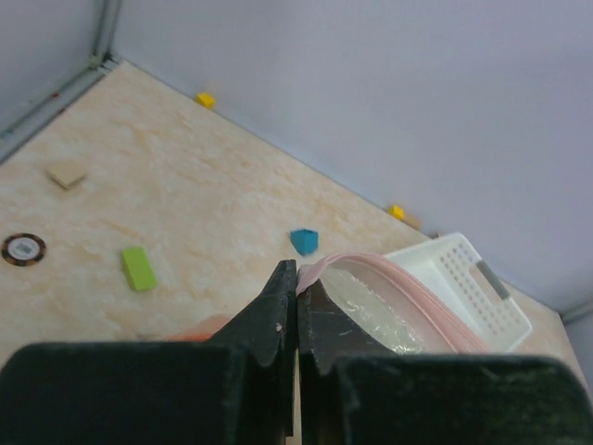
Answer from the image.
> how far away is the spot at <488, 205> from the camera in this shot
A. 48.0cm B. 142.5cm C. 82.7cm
C
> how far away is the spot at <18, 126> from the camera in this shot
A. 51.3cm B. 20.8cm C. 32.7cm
A
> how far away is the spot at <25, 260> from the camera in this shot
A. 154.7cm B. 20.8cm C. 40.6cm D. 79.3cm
C
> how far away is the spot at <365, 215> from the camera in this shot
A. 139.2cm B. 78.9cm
B
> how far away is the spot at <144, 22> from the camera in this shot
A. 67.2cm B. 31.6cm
A
